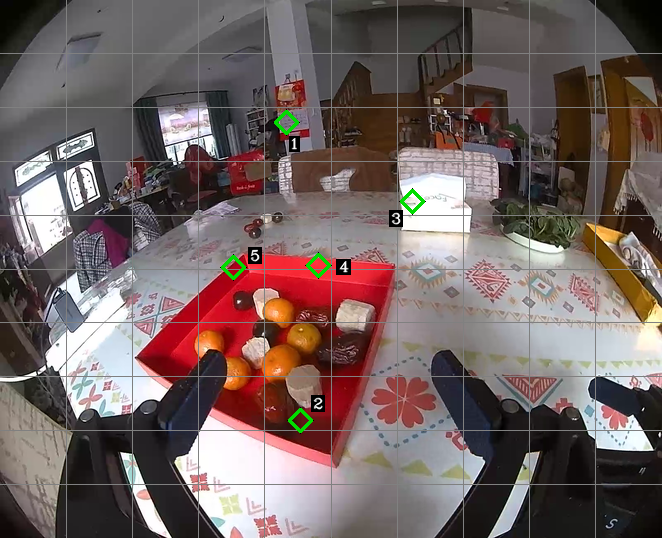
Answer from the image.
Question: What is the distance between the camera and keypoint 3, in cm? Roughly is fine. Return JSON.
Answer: {"estimate_cm": 44}

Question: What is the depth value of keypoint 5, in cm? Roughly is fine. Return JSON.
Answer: {"estimate_cm": 36}

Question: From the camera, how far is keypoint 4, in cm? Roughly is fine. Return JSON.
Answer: {"estimate_cm": 34}

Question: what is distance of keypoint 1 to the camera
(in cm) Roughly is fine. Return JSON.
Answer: {"estimate_cm": 233}

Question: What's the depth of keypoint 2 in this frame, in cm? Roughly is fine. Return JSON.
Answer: {"estimate_cm": 18}

